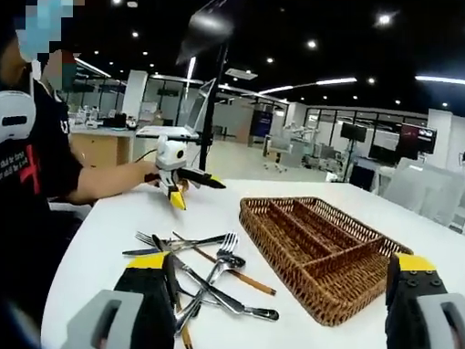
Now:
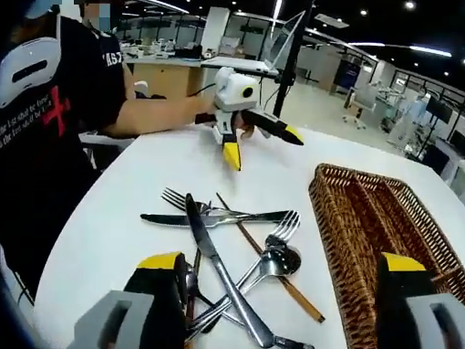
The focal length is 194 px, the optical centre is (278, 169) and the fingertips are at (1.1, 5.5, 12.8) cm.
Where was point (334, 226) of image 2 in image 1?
[265, 237]
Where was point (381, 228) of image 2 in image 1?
[301, 230]
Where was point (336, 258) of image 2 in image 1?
[270, 252]
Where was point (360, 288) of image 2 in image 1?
[296, 268]
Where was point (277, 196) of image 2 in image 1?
[216, 227]
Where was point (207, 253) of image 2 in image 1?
[178, 266]
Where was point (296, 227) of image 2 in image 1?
[235, 242]
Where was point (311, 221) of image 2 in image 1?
[245, 238]
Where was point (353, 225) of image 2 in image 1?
[279, 234]
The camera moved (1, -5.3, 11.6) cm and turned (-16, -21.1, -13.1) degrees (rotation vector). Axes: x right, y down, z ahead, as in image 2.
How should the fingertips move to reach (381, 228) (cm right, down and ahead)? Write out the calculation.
Match in image 1: (301, 230)
Lens distortion: too large to triangulate
Estimated depth ≈ 25.4 cm
Right of the camera ≈ 15.7 cm
Down from the camera ≈ 9.0 cm
Offset = (right, down, depth) - fingertips = (15.7, 9.0, 25.4) - (1.1, 5.5, 12.8) = (14.6, 3.5, 12.6) cm
Between the fingers? no
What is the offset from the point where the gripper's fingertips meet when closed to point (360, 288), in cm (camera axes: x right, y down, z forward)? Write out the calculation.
Match in image 1: (296, 268)
Lens distortion: too large to triangulate
Estimated depth ≈ 15.9 cm
Right of the camera ≈ 8.5 cm
Down from the camera ≈ 12.2 cm
Offset = (right, down, depth) - fingertips = (8.5, 12.2, 15.9) - (1.1, 5.5, 12.8) = (7.4, 6.7, 3.1) cm
Between the fingers? no
